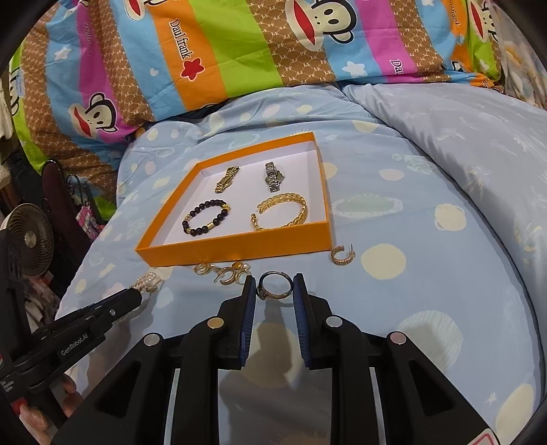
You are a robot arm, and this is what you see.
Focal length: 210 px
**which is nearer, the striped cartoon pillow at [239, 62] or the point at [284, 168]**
Closer: the point at [284, 168]

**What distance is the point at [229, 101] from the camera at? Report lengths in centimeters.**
51.0 centimeters, roughly.

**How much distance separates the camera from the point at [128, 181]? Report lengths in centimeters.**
Roughly 58.4 centimeters from the viewpoint.

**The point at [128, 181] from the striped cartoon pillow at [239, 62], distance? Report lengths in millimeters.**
Best guess: 519 millimeters.

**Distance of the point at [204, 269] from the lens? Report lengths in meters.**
Its depth is about 0.190 meters.

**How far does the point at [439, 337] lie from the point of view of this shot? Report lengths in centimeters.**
8.9 centimeters from the camera.

